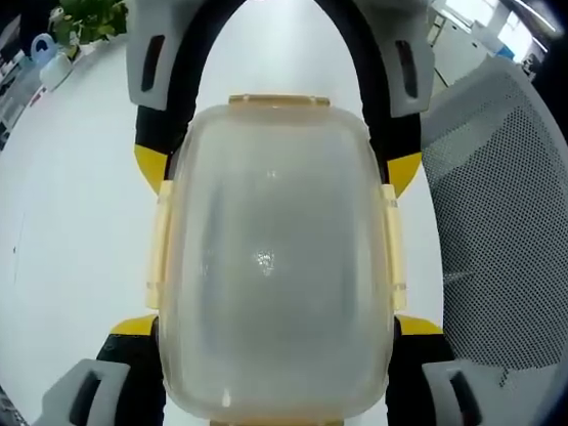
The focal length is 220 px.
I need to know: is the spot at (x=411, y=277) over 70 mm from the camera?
yep
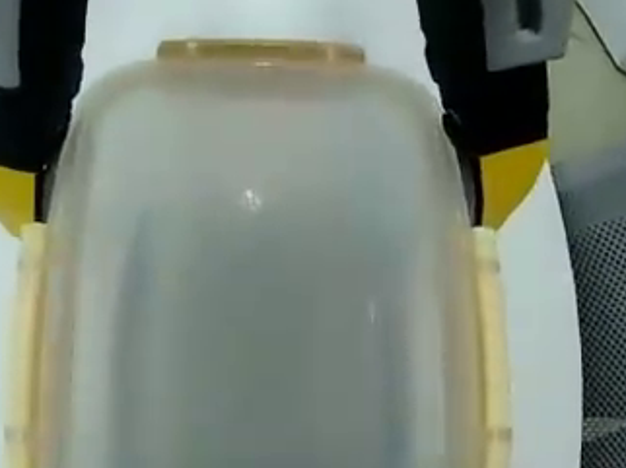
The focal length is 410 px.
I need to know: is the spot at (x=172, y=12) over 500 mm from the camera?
nope
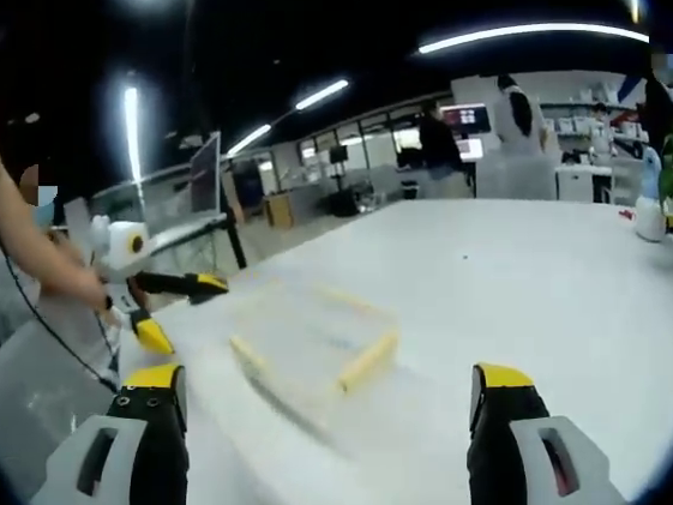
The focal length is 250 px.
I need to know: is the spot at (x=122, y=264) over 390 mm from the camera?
nope
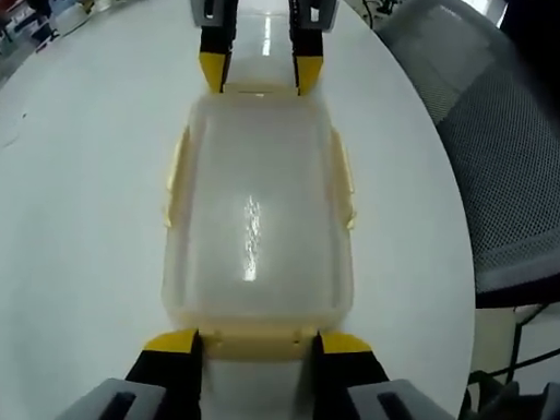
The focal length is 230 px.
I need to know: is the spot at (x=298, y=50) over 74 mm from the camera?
yep
